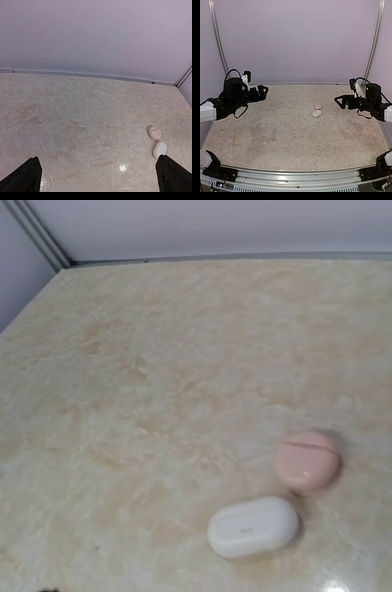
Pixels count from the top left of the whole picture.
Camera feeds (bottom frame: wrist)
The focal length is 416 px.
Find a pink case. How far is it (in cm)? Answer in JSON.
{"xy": [308, 461], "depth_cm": 30.7}
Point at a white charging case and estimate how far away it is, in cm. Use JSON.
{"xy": [253, 527], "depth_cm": 28.2}
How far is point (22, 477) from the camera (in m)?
0.45
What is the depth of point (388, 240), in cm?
46.8
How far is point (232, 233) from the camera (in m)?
0.58
